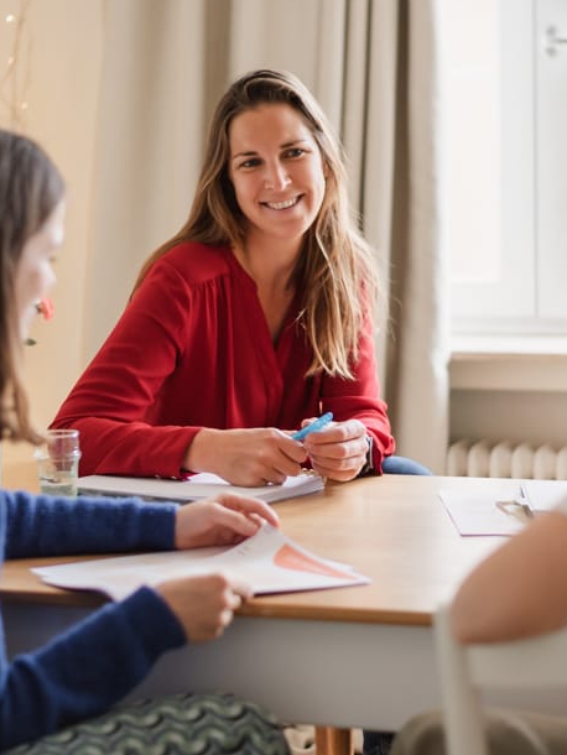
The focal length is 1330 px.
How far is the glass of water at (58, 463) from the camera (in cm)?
174.0
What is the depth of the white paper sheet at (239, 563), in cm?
145.4
